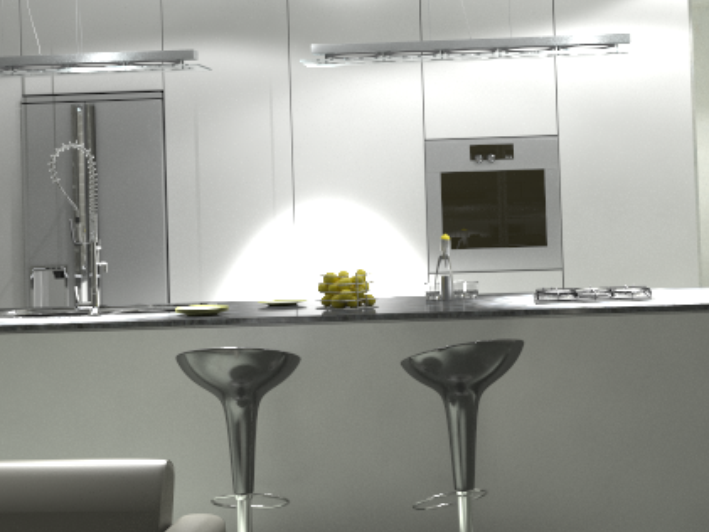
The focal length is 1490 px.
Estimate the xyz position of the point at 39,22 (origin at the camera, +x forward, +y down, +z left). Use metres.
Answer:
(7.98, -1.30, 1.67)

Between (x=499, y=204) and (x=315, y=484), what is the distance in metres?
2.30

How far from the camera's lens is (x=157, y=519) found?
4.35 meters

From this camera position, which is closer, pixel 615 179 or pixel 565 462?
pixel 565 462

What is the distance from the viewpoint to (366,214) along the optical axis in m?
7.85

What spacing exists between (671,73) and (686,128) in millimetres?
301

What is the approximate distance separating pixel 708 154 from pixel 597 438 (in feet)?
25.7

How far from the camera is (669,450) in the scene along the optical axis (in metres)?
5.88

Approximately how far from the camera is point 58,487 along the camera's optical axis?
4.41m

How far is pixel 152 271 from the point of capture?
7.95 m

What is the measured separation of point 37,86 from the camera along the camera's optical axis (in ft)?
26.3

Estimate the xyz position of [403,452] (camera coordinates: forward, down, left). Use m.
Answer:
(5.98, 0.73, -0.20)

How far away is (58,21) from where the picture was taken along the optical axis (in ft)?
26.1

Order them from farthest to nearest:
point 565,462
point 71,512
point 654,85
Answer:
point 654,85
point 565,462
point 71,512

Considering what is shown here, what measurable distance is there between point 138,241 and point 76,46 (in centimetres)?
109

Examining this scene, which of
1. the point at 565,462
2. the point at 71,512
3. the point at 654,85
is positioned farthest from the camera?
the point at 654,85

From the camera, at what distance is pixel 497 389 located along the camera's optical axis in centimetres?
593

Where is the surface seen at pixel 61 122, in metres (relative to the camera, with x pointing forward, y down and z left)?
(7.96, -0.76, 1.54)

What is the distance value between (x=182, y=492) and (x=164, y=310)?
3.47 ft

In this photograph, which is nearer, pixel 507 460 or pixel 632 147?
pixel 507 460

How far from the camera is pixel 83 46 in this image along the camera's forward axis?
314 inches

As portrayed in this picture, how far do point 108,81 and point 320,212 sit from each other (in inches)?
52.3

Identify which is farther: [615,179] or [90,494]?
[615,179]
